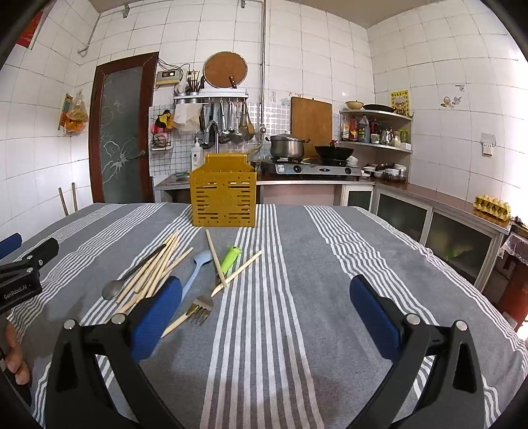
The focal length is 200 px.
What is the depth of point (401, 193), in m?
1.17
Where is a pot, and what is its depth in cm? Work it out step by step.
Position in the image: (286, 147)
Endpoints: (286, 158), (287, 133)
Apparent span = √((287 − 286)² + (158 − 133)²) = 25 px
Real span ≈ 17.2 cm
Distance = focal length × real span / apparent span = 200 × 17.2 / 25 = 137.6 cm
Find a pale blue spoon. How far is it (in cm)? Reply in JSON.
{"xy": [198, 269], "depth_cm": 29.1}
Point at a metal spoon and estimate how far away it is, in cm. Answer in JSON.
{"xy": [114, 289], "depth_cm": 21.4}
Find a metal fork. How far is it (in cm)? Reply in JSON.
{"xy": [199, 309], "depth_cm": 21.5}
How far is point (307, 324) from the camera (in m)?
0.20
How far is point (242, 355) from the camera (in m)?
0.16
